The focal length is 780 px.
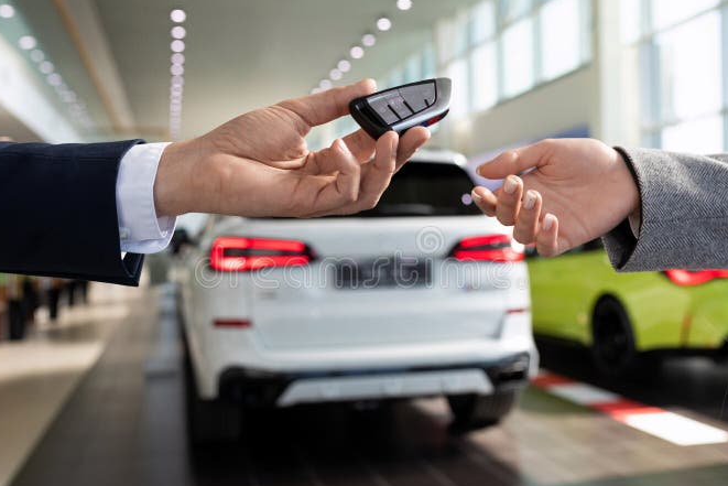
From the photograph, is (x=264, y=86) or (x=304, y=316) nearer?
(x=264, y=86)

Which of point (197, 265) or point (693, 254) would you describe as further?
point (197, 265)

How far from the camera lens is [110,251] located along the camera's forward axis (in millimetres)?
836

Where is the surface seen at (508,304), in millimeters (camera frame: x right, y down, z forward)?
(510, 218, 2754)

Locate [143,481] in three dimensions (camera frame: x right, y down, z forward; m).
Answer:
(-0.86, 0.93, 3.01)

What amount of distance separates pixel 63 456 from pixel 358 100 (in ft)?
10.1

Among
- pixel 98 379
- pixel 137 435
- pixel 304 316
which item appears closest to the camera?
pixel 304 316

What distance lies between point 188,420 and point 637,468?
68.6 inches

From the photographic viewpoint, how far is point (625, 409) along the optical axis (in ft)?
11.9

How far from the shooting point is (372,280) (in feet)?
8.54

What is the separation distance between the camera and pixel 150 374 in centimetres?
540

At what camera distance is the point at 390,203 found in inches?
107

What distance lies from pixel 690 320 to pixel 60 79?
2476 millimetres

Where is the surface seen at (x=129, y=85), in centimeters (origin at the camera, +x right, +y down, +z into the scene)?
(-48, -32, 160)

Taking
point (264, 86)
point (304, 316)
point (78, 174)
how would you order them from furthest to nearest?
1. point (304, 316)
2. point (264, 86)
3. point (78, 174)

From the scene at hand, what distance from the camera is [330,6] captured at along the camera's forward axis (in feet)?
4.73

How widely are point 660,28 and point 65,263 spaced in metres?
1.12

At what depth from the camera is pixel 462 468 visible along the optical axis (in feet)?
9.94

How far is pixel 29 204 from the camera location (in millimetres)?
809

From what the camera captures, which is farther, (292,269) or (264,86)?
(292,269)

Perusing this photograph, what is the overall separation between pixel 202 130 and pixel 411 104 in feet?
2.00

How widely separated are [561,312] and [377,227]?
2834mm

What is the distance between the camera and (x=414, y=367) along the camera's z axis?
2634mm
